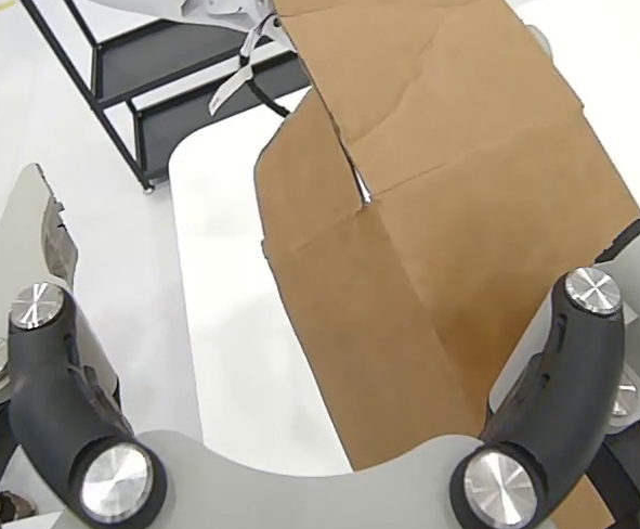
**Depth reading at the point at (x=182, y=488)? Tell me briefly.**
About 6.7 cm.

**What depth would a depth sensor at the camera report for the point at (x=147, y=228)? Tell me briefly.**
About 140.1 cm.

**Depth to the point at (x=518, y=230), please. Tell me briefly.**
About 14.1 cm from the camera.

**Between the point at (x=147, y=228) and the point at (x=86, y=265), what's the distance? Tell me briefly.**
approx 17.0 cm

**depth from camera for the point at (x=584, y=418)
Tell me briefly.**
7.0 cm, roughly.

